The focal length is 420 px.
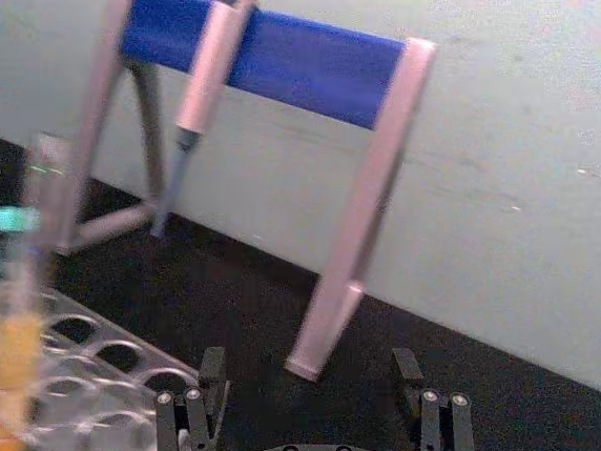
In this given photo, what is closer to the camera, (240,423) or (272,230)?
(240,423)

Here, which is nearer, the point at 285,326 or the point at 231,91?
the point at 285,326

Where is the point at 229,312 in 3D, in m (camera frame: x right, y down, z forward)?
(-0.069, 0.084, 0.397)

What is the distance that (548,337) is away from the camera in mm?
439

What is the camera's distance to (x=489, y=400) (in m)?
0.377

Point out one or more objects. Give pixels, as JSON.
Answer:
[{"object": "test tube", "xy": [26, 292]}]

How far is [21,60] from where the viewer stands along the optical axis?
0.595 meters

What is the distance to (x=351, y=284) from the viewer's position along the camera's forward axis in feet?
1.513

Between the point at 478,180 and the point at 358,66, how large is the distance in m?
0.186

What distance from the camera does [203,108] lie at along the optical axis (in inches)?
13.12

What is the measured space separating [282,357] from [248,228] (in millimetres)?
213

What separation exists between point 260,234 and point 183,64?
234 mm

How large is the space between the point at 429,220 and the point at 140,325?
1.007 feet

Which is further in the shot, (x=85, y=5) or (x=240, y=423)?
(x=85, y=5)

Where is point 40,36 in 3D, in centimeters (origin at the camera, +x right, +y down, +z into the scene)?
(-36.6, -26.6, 56.9)

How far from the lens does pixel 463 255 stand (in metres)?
0.446

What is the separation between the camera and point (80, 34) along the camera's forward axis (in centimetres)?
54.4

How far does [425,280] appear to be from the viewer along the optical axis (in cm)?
46.9
